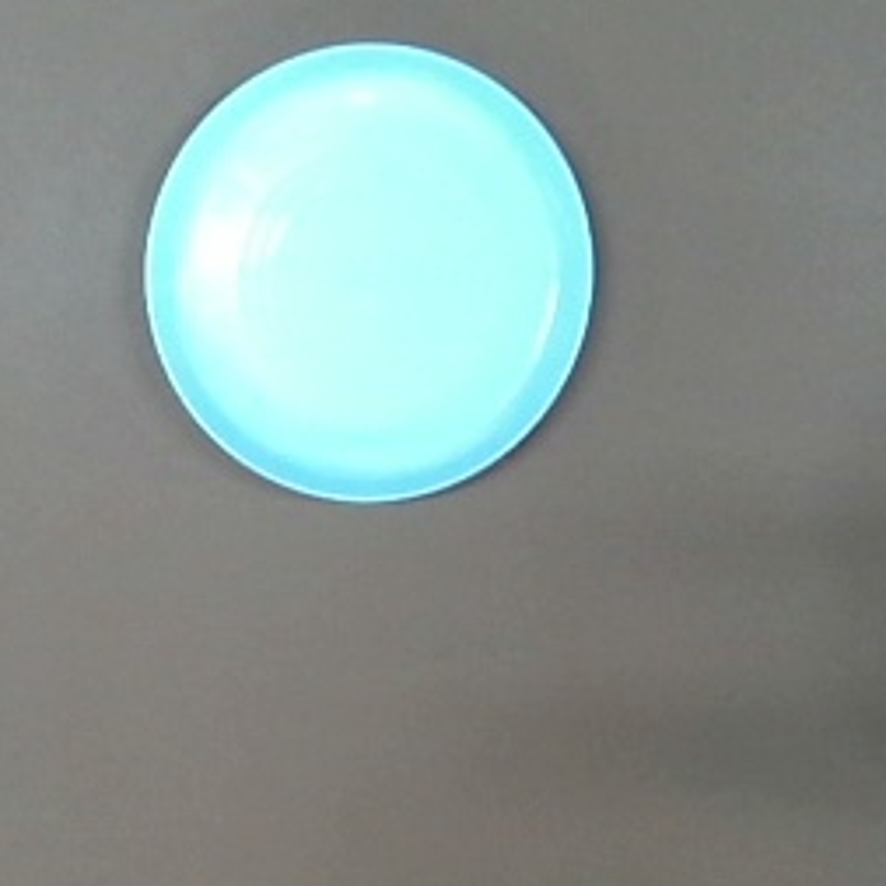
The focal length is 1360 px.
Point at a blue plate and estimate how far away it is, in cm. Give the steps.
Location: (372, 243)
Edge pixels: (369, 47), (369, 499)
Size in pixels = 499 - 47 = 452 px
Physical size ≈ 18.4 cm
Depth = focal length × physical size / size in pixels = 1360 × 18.4 / 452 = 55.4 cm
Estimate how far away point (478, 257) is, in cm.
56.7
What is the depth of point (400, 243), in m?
0.568
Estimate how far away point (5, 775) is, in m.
0.630
